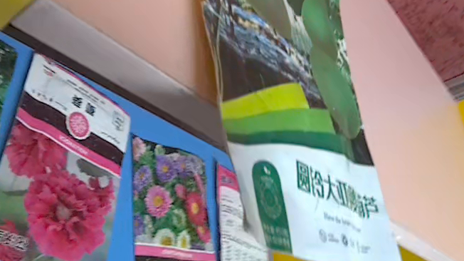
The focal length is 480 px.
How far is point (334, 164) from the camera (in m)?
0.181
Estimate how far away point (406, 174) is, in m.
0.279
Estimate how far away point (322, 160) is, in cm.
17.3
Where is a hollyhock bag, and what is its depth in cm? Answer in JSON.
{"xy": [45, 227], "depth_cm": 37.3}
